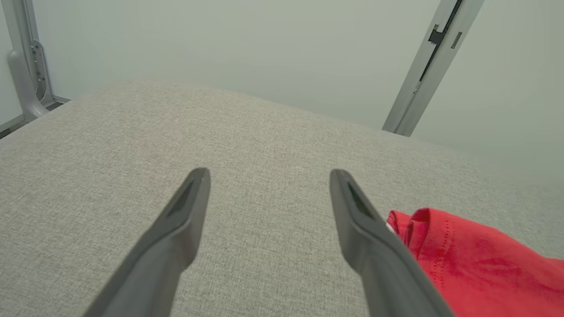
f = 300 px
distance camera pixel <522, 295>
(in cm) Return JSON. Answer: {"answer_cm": 21}
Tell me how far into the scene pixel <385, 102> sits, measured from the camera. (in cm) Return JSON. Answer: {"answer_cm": 75}
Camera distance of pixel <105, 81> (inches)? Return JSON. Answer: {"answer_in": 32}
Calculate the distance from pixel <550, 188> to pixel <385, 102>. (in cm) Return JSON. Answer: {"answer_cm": 38}
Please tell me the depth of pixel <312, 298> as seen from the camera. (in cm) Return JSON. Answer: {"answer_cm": 21}
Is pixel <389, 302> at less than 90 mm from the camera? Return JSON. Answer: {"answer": true}
